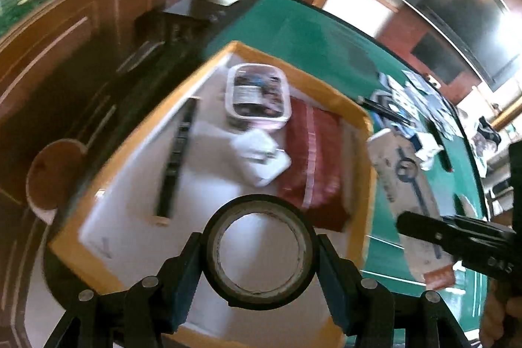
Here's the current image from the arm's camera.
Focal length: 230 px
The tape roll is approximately 5.5 centimetres in width.
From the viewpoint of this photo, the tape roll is 11.3 centimetres away.
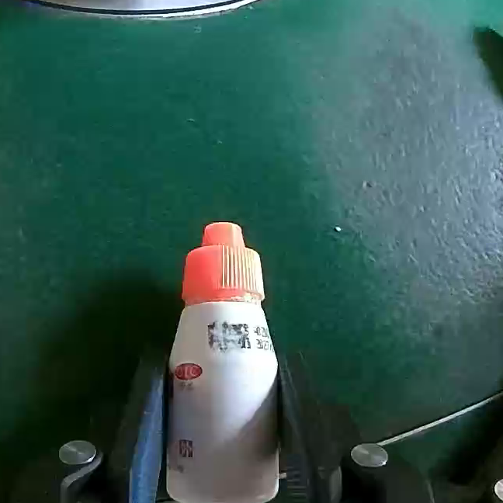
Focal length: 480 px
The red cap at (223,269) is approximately 1.9 centimetres in width.
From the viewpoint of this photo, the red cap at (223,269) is 11.6 centimetres away.
